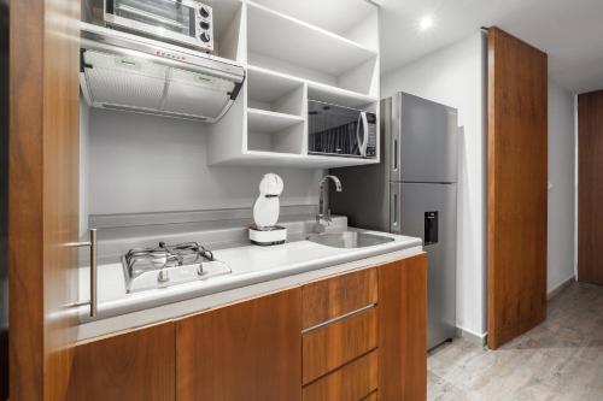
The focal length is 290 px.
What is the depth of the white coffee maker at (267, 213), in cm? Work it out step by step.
Endpoints: (267, 173), (267, 245)
True size ≈ 38.7 cm
Size in pixels = 245 − 173 = 72 px
Distance = focal length × true size / size in pixels = 290 × 38.7 / 72 = 155.9 cm
